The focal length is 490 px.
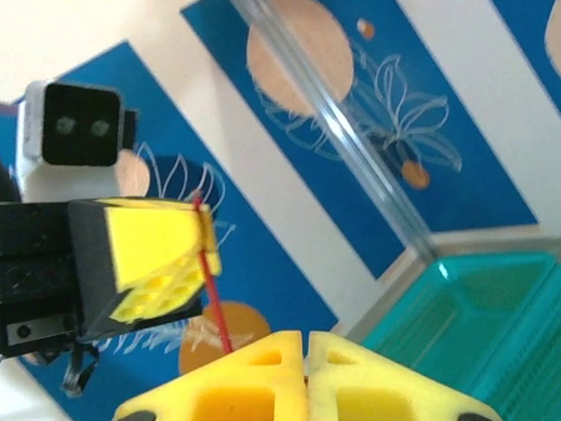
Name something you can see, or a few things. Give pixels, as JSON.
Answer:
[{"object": "red cable", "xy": [215, 301]}]

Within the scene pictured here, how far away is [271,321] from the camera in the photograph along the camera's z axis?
33.74 inches

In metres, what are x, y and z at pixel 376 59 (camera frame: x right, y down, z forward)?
(0.156, -0.244, 0.776)

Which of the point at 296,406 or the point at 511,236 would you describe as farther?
the point at 511,236

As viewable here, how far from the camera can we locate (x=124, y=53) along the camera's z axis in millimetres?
802

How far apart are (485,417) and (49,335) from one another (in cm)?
21.1

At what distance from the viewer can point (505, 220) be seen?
0.79 meters

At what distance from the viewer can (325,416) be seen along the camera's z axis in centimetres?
6.5

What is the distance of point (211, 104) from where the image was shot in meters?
0.85

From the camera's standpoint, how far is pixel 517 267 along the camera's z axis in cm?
74.9

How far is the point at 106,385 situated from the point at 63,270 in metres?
0.57

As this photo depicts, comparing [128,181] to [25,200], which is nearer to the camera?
[25,200]

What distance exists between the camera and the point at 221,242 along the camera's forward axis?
0.84m

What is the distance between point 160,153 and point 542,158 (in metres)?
0.58

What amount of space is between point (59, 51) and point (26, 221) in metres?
0.64

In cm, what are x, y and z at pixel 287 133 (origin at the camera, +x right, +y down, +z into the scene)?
(1.4, -14.4, 90.7)

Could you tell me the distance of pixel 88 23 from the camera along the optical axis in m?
0.78
